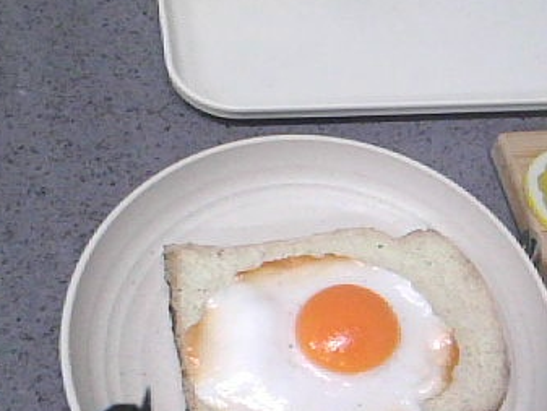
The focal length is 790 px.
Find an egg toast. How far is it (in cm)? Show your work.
Location: (335, 351)
Opposite edges: (182, 377), (498, 320)
Size in pixels = √((498 - 182)² + (377 - 320)²) = 321 px
Actual size ≈ 13.3 cm
Distance = focal length × actual size / size in pixels = 790 × 13.3 / 321 = 32.7 cm
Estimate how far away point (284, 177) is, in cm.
36.9
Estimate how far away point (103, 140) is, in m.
0.38
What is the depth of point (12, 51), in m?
0.40
